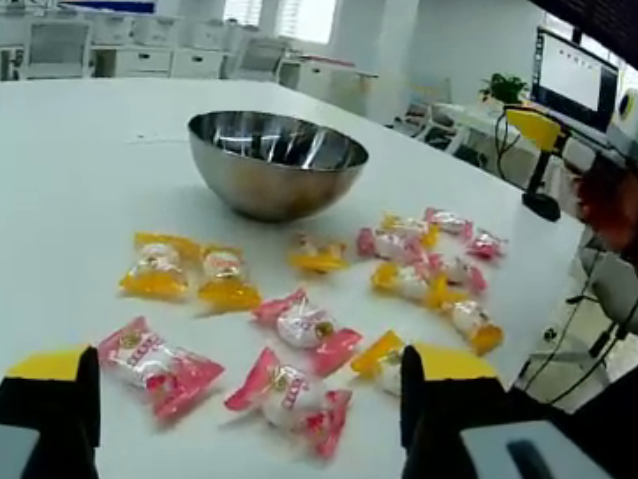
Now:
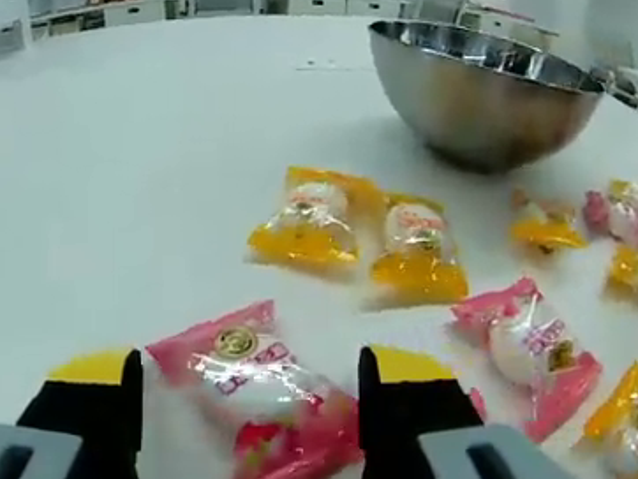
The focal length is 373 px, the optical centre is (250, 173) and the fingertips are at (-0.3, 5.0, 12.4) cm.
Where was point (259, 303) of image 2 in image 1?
[136, 318]
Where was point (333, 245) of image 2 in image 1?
[173, 281]
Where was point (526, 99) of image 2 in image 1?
[298, 180]
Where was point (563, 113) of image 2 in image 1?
[329, 185]
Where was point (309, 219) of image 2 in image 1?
[156, 267]
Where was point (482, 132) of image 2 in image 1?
[267, 202]
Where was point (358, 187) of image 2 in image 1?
[184, 244]
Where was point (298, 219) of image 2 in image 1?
[149, 267]
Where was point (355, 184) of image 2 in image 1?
[181, 242]
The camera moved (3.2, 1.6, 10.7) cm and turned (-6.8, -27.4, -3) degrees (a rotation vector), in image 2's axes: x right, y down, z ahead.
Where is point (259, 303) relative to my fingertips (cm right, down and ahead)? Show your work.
Match in image 1: (136, 318)
Lens distortion: too large to triangulate
Depth by eye ~ 13.7 cm
Right of the camera ~ 0.3 cm
Down from the camera ~ 5.0 cm
From the fingertips = (right, down, depth) - fingertips = (0.3, 5.0, 13.7) - (-0.3, 5.0, 12.4) = (0.6, 0.0, 1.3) cm
If I closed now, would that point be between the fingertips? maybe
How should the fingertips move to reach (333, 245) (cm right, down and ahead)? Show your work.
Match in image 1: (173, 281)
Lens distortion: too large to triangulate
Depth by eye ~ 16.8 cm
Right of the camera ~ 3.9 cm
Down from the camera ~ 3.3 cm
From the fingertips = (right, down, depth) - fingertips = (3.9, 3.3, 16.8) - (-0.3, 5.0, 12.4) = (4.2, -1.7, 4.4) cm
If I closed now, would that point be between the fingertips? no
